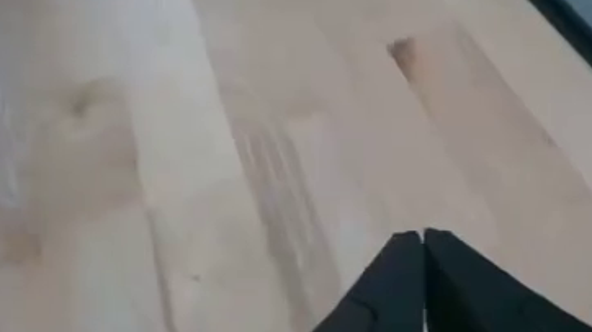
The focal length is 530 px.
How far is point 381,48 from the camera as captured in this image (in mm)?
289

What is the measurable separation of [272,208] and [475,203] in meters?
0.090

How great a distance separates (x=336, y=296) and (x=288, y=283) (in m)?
0.021

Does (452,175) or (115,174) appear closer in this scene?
(452,175)

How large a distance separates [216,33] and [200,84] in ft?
0.133

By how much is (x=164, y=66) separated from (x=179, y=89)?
22mm

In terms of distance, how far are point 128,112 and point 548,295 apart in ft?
0.731

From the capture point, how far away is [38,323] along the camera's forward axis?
23.1 cm

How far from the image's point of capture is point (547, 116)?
244 mm

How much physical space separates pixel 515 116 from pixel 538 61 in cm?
4.1

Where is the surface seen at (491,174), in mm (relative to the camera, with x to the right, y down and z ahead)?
(89, 4, 232)

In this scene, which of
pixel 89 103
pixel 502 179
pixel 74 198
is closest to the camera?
pixel 502 179

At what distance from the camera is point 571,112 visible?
0.795 feet

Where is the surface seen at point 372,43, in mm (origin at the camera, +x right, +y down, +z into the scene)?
(43, -69, 292)

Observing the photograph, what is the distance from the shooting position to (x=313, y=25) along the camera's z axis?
308 mm

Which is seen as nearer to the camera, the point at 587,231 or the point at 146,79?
the point at 587,231

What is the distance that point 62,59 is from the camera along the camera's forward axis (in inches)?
12.80

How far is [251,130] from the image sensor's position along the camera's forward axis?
0.888 ft

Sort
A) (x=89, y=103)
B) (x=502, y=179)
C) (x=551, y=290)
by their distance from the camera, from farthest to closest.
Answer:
(x=89, y=103) > (x=502, y=179) > (x=551, y=290)

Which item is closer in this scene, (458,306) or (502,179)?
(458,306)

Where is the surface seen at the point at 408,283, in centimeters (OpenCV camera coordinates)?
(1.7, 1.8, 7.8)

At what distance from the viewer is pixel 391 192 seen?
0.236 meters

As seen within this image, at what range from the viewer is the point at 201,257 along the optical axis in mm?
235
